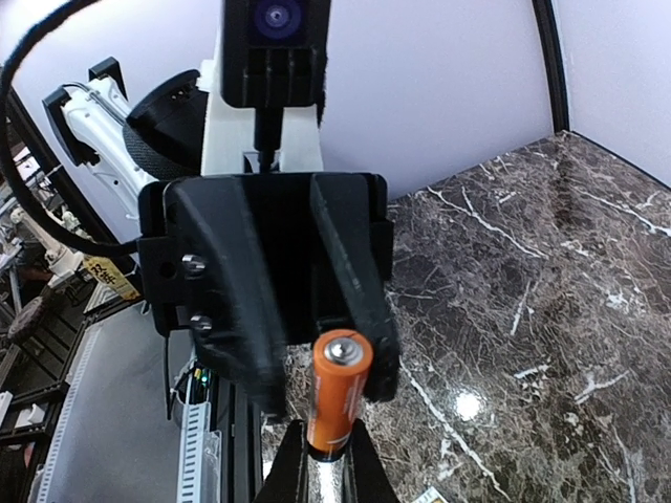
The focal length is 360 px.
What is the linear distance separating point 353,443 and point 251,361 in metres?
0.035

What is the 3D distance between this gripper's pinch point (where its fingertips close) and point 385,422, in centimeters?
29.8

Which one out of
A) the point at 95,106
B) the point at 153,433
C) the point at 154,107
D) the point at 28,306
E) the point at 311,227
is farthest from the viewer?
the point at 28,306

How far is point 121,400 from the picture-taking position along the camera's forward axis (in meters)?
0.530

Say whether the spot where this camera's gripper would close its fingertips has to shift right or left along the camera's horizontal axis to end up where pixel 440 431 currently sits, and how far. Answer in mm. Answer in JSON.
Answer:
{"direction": "right", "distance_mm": 116}

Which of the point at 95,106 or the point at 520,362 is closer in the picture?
the point at 95,106

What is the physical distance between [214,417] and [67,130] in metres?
0.402

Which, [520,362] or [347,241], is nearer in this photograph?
[347,241]

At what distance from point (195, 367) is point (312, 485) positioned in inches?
11.31

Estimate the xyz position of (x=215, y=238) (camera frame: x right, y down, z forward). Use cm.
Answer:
(-2.8, -0.3, 8.7)

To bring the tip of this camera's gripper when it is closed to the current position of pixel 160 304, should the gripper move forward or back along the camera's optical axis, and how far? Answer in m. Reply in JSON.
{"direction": "forward", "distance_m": 0.039}

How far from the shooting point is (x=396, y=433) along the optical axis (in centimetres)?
33.8

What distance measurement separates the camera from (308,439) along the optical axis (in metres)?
0.080

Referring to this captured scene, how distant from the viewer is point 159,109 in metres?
0.173

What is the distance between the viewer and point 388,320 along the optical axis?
73 millimetres

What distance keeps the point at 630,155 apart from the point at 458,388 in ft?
1.812

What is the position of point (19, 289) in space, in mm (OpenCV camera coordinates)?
(-2873, 351, 2510)

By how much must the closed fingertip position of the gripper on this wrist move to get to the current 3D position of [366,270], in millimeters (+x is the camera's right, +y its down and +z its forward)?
(9, -48, -9)

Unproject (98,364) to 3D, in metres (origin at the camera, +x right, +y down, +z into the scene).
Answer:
(-0.490, 0.241, 0.642)

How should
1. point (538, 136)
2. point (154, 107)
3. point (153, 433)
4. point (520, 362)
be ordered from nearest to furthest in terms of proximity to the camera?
point (154, 107) → point (520, 362) → point (153, 433) → point (538, 136)

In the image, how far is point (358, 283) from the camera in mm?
81

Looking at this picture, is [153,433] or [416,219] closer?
[153,433]

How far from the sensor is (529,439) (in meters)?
0.273

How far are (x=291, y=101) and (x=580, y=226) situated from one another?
19.45 inches

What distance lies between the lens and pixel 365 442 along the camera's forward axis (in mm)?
78

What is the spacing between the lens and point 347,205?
4.23 inches

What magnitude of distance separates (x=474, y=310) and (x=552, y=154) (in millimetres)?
397
